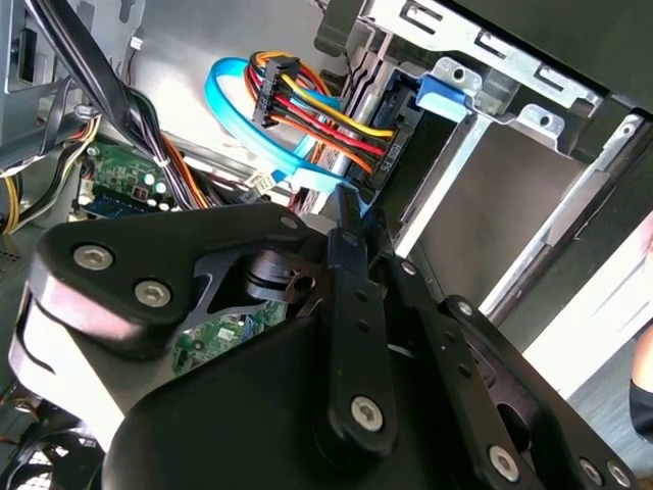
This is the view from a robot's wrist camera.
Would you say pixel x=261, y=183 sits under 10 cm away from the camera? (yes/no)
no
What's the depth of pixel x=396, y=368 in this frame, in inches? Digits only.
3.4
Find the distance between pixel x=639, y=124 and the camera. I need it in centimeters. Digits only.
13.2
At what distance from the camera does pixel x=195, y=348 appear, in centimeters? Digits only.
37.9
